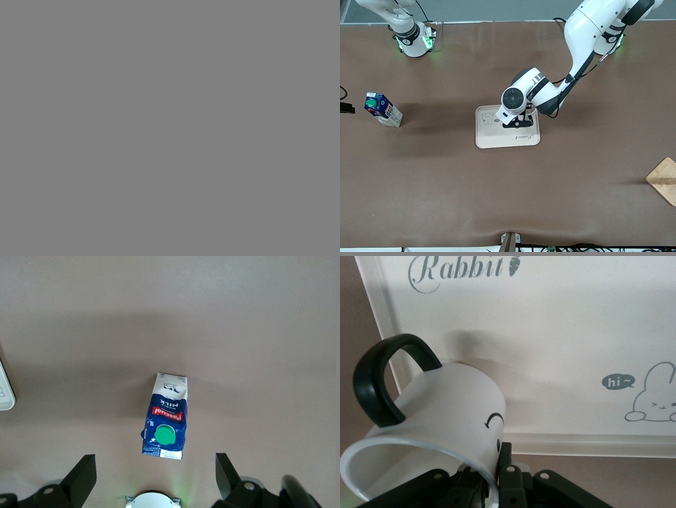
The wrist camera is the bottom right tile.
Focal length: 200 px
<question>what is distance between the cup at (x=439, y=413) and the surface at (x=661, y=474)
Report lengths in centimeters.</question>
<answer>It's about 25.3 centimeters.</answer>
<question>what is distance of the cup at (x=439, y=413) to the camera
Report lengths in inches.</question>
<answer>I'd say 4.6 inches.</answer>
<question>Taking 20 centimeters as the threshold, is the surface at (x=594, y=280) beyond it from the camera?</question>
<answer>No.</answer>
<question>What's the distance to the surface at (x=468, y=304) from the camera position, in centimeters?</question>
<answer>Approximately 16.0 centimeters.</answer>
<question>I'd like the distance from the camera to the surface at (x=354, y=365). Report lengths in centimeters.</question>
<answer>19.7 centimeters or so.</answer>
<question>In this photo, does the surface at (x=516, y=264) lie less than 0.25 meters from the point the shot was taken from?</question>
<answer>Yes.</answer>
